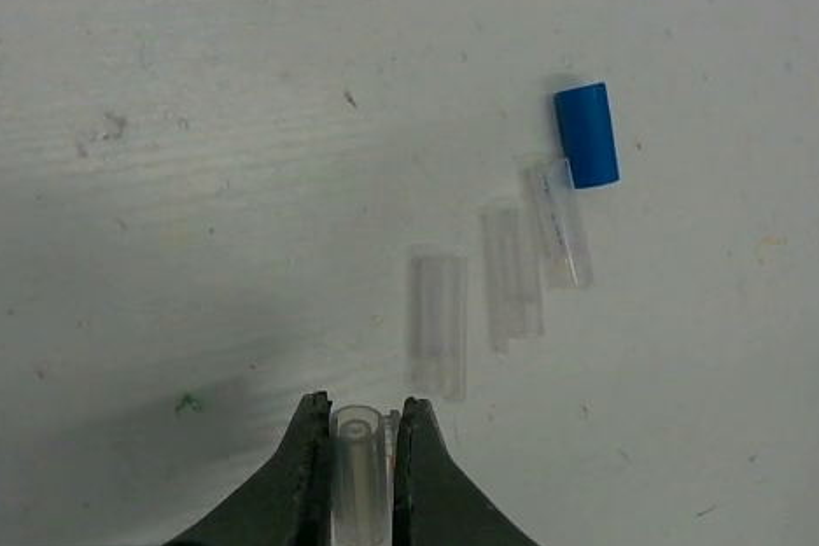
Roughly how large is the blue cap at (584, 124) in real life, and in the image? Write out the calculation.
True size: about 3.0 cm
Edges: (579, 88), (595, 187)
Apparent size = sqrt((595 - 579)^2 + (187 - 88)^2) = 100 px
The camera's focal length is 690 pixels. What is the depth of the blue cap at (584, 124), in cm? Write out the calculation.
Distance = focal length * true size / apparent size = 690 * 3.0 / 100 = 20.7 cm
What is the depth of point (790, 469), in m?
0.295
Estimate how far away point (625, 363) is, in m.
0.240
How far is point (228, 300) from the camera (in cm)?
17.1
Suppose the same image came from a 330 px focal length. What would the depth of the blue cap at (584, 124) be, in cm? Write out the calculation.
Distance = focal length * true size / apparent size = 330 * 3.0 / 100 = 9.9 cm
